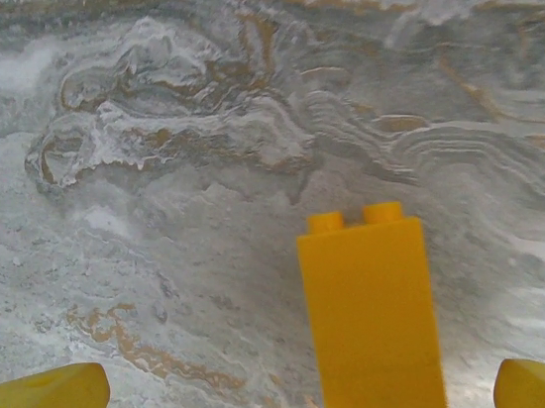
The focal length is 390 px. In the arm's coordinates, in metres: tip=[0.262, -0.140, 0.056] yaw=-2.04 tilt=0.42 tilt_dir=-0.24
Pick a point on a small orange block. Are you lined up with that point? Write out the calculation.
Small orange block: pixel (373, 337)
Spot straight below the gripper: (310, 335)
Offset right in the image ≈ 0.018 m
Offset up in the image ≈ 0.008 m
Image right, in the arm's axes = (cos(yaw), sin(yaw)) = (cos(-2.04), sin(-2.04)) = (-0.452, -0.892)
Image up, in the arm's axes = (-sin(yaw), cos(yaw)) = (0.892, -0.452)
Move = offset right × image right + offset up × image up = 0.018 × (-0.452, -0.892) + 0.008 × (0.892, -0.452) = (-0.001, -0.020) m
Goal = tip + move = (0.262, -0.140) + (-0.001, -0.020) = (0.261, -0.160) m
Distance to move = √((-0.001)² + (-0.020)²) = 0.02002 m
Lined up (within 0.02 m)? 0.02002 ≥ 0.02, so no
